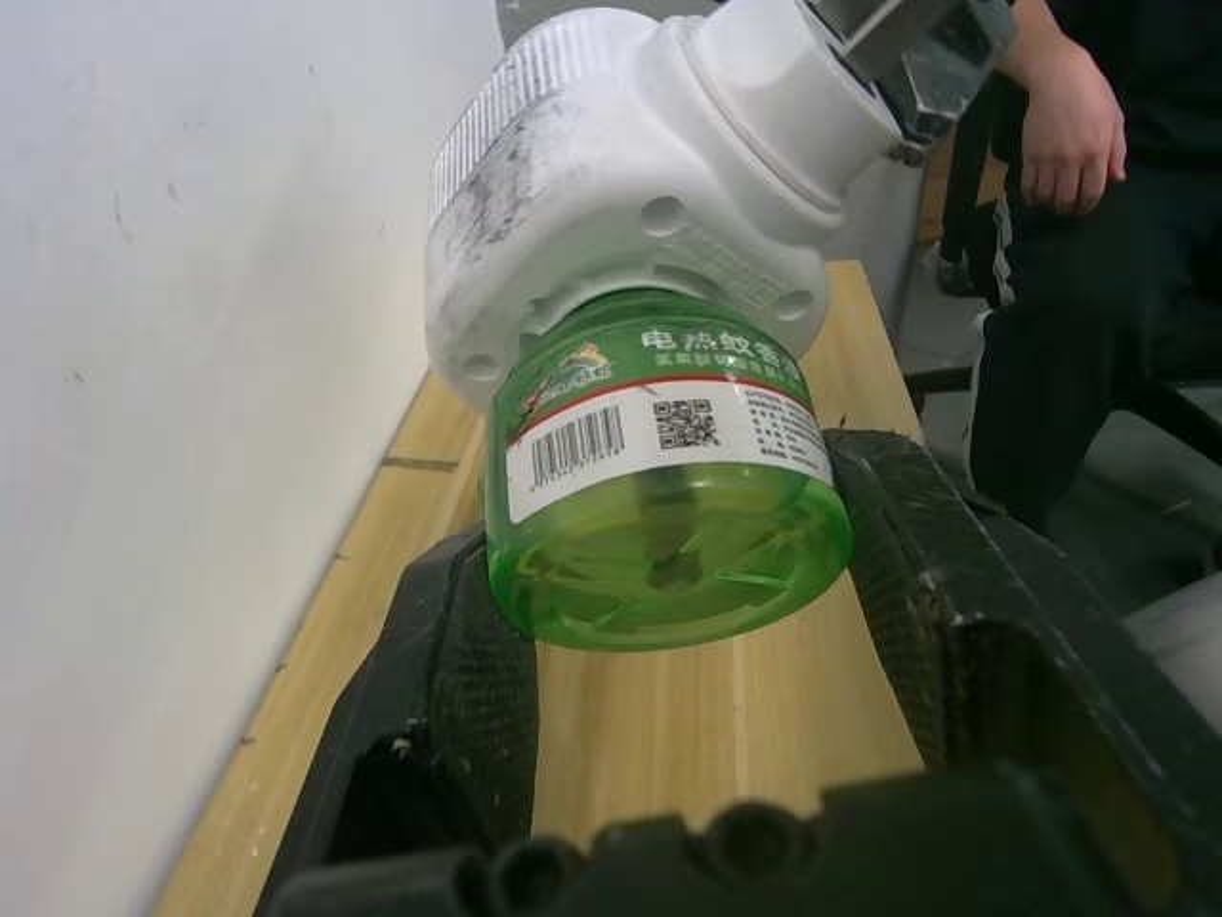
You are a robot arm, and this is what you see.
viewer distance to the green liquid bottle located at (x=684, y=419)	8 cm
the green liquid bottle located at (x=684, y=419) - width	4 cm
